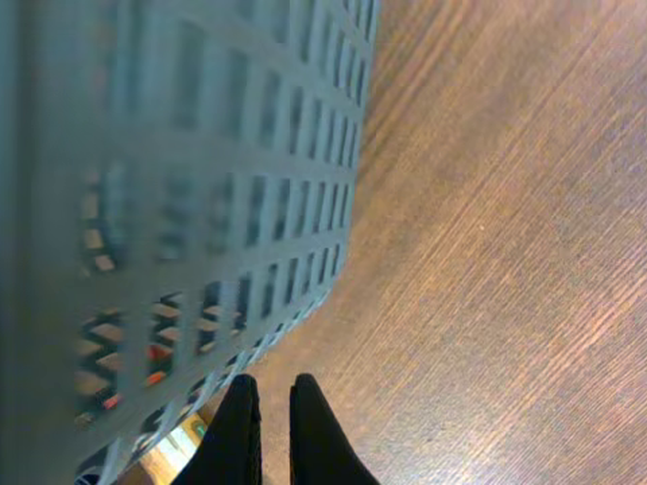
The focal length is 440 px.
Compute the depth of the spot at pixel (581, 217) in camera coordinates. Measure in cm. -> 26.2
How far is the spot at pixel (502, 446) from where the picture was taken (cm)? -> 28.9
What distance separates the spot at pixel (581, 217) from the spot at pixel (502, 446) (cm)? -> 15.2
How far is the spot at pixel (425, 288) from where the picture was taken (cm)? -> 30.2
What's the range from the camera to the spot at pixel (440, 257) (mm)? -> 297
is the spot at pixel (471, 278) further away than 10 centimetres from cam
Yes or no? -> Yes
